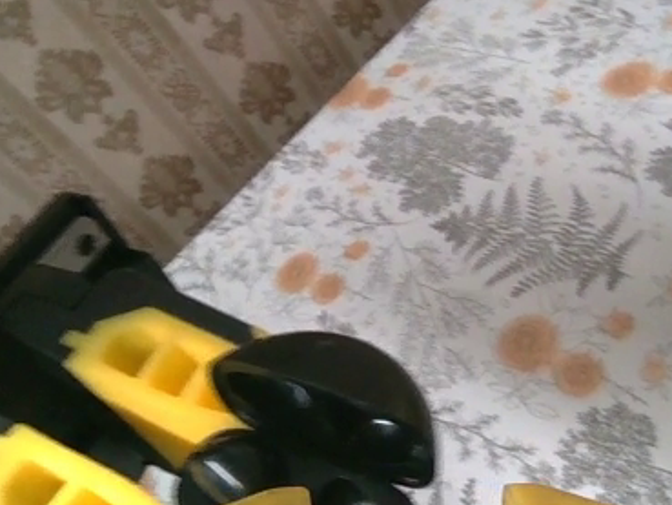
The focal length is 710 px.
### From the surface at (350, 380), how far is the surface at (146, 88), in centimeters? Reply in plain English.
The distance separating the surface at (350, 380) and the surface at (146, 88) is roughly 62.9 centimeters.

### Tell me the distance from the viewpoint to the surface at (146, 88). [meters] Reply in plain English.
Measured from the camera, the surface at (146, 88) is 0.695 meters away.

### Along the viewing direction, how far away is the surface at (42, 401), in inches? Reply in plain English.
The range from the camera to the surface at (42, 401) is 6.8 inches.

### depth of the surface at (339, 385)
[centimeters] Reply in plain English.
The surface at (339, 385) is at a depth of 12.0 centimeters.

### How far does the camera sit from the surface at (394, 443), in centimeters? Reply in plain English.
From the lens, the surface at (394, 443) is about 12.1 centimeters away.

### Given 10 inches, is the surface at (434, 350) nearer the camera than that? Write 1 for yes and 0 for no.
0

